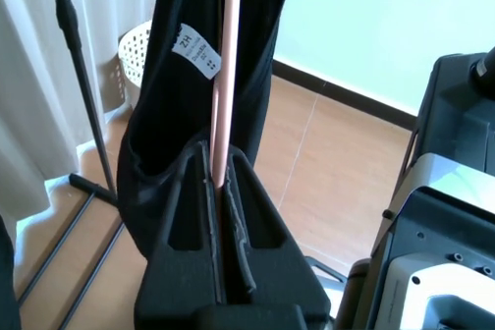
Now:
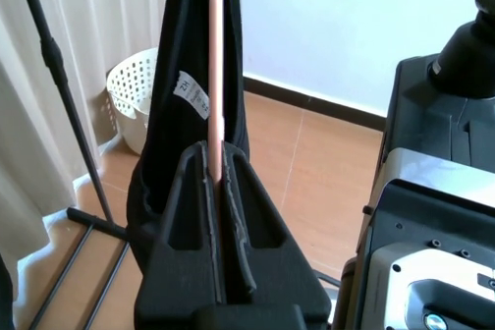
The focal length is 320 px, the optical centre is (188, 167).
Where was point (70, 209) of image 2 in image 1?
[72, 175]
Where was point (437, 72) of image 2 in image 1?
[481, 74]
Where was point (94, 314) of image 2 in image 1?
[91, 281]
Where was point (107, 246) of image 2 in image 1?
[107, 214]
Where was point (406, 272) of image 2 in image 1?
[424, 285]
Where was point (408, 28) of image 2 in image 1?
[439, 18]
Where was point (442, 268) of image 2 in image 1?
[462, 284]
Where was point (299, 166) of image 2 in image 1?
[306, 152]
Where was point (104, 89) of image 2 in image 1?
[115, 56]
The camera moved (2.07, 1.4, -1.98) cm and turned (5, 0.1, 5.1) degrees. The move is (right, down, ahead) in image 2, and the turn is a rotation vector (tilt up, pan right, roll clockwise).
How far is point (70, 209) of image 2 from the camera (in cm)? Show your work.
Match in image 1: (72, 175)
Lens distortion: small
Corrected for the turn = (72, 175) rotated by (-5, -0.1, -5.1) degrees = (73, 213)
Disparity in y = 213 − 209 = 4 px, too small to triangulate
Depth ≈ 127.4 cm
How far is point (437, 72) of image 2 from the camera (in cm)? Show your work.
Match in image 1: (481, 74)
Lens distortion: too large to triangulate
Depth ≈ 42.9 cm
